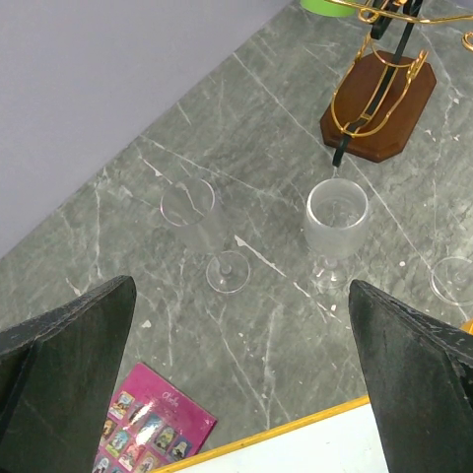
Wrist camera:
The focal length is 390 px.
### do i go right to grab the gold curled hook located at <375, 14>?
Yes

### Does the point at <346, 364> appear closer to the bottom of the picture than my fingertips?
Yes

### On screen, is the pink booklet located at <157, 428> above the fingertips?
No

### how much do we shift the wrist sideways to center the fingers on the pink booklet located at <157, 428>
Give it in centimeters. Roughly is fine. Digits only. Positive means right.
-11

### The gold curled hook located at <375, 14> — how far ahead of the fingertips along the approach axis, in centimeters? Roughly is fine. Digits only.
35

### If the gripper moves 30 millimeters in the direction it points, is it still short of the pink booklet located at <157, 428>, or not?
Yes

